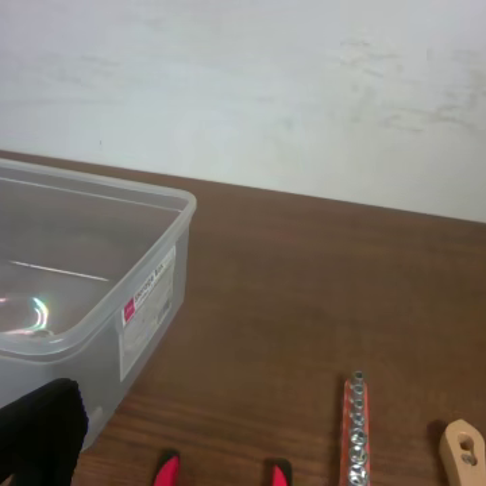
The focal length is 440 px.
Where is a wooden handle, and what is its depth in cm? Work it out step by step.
Position in the image: (463, 446)
Opposite edges: (440, 455), (485, 451)
Size in pixels = sqrt((485 - 440)^2 + (455 - 451)^2) = 45 px
Real size: about 2.7 cm
Distance = focal length * real size / size in pixels = 440 * 2.7 / 45 = 26.4 cm
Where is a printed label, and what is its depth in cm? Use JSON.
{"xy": [145, 309], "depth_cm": 27.9}
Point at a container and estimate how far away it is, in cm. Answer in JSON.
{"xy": [24, 255], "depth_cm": 40.4}
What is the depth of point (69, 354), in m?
0.20
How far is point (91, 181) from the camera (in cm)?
34.8
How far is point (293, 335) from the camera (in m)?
0.37
